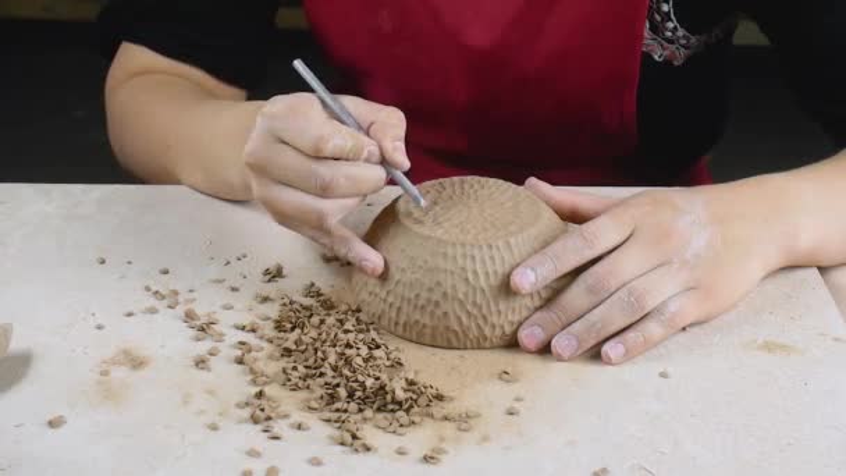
Q: Which one's nearer, the point at <358, 68> or the clay bowl @ <457, 263>?
A: the clay bowl @ <457, 263>
Q: Straight-line distance, the pottery carving tool @ <354, 125> to the clay bowl @ <457, 263> in cm?
A: roughly 10.5 centimetres
Q: How far away does the pottery carving tool @ <354, 125> sit from the point where this was shot in cm?
A: roughly 99.9 centimetres
Q: Camera-to-point at <548, 10> range in cm?
A: roughly 113.4 centimetres
